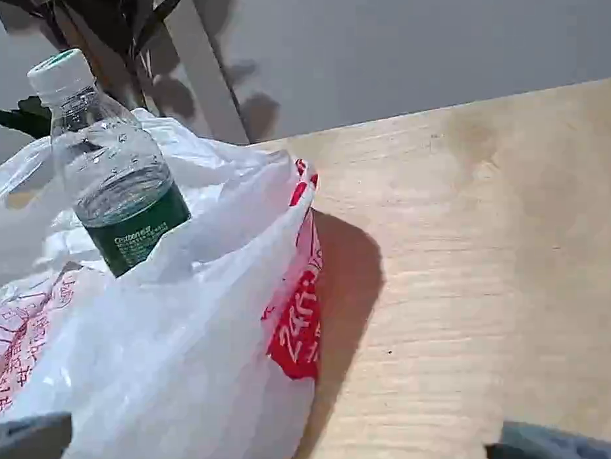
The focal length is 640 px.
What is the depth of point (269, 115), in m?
1.907
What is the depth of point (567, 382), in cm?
28.2
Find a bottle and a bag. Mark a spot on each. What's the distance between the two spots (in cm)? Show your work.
Bottle: at (119, 186), depth ≈ 35.0 cm
Bag: at (178, 367), depth ≈ 27.9 cm
Gap across the image ≈ 9.7 cm
Depth gap = 35.0 − 27.9 = 7.1 cm
Straight-line distance = √(gap across the image² + depth gap²) = √(9.7² + 7.1²) = 12.0 cm
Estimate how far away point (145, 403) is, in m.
0.268
